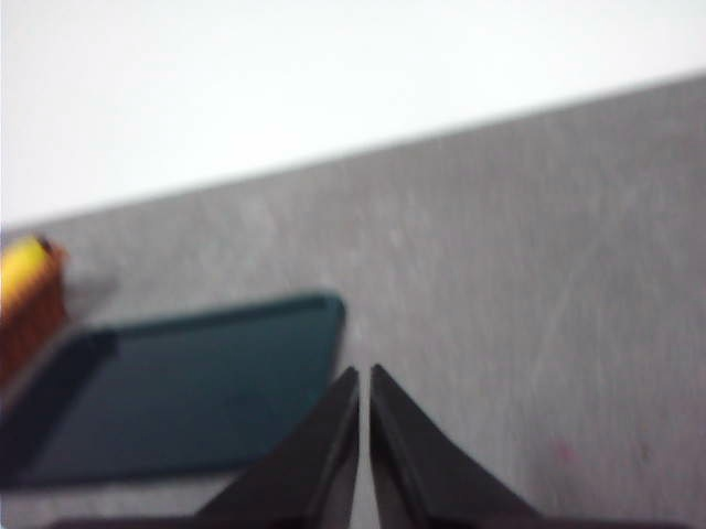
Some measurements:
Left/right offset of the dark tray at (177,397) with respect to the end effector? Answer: left: 14cm
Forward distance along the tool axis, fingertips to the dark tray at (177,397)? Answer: 20cm
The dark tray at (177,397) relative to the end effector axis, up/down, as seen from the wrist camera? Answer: down: 15cm
